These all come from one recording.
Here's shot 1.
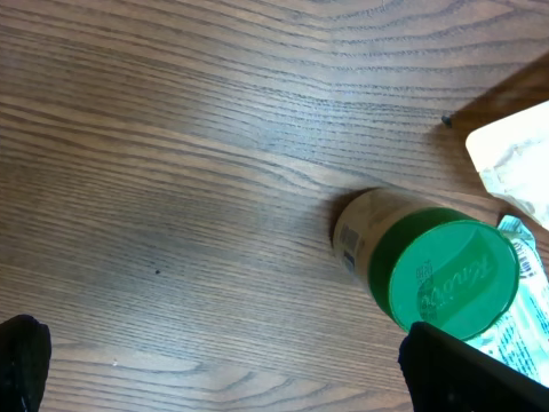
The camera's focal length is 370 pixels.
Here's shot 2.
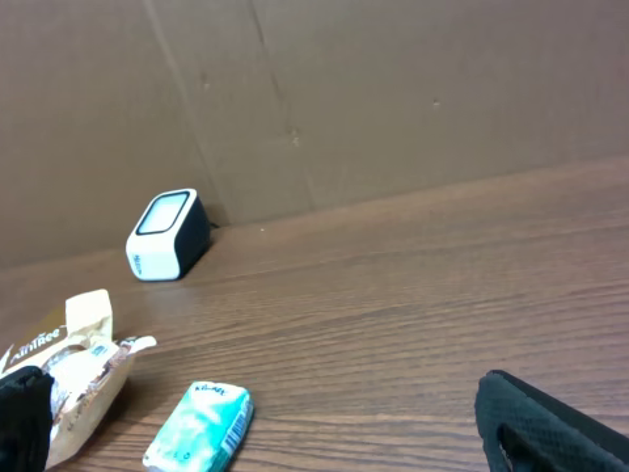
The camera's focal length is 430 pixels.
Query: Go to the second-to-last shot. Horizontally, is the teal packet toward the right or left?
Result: right
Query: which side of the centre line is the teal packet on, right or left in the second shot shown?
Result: left
